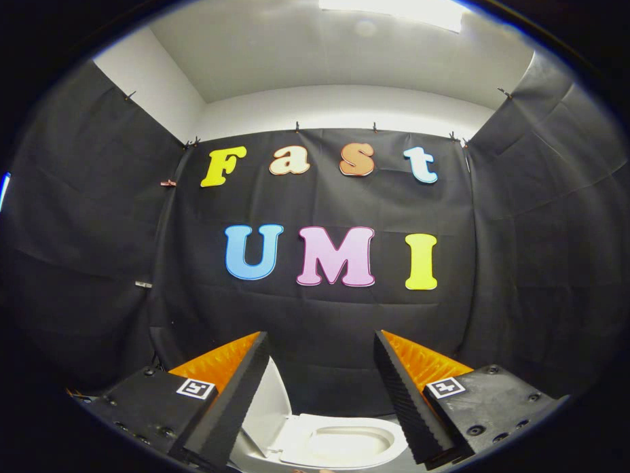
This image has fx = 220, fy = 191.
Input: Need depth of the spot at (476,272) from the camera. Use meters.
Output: 0.914 m
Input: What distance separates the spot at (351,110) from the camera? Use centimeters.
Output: 177.7 cm
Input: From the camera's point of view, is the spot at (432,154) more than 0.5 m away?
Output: yes
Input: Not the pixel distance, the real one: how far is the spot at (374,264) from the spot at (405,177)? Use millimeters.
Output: 606 mm
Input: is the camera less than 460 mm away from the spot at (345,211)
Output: no
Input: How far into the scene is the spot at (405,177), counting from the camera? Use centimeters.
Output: 113.9 cm
